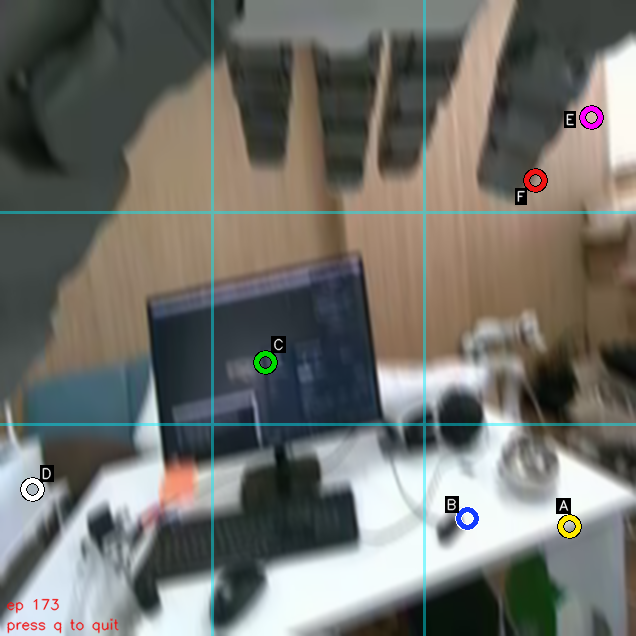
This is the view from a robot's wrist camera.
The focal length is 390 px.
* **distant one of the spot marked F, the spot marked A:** spot marked F
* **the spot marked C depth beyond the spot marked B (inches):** 8
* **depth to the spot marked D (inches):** 42
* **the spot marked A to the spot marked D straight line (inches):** 51
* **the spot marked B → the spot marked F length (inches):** 111
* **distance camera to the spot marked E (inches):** 121
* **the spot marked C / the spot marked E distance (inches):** 133
